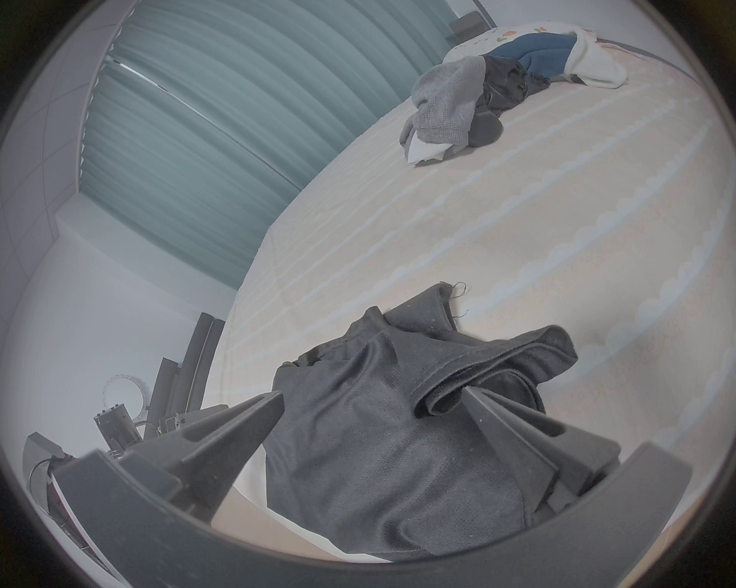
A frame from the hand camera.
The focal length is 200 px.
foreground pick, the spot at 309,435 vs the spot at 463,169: the spot at 309,435
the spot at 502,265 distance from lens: 14.9 centimetres
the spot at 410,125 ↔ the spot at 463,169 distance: 20.4 centimetres
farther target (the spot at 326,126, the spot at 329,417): the spot at 326,126
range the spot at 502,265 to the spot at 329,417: 20.9 centimetres
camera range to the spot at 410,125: 33.0 centimetres
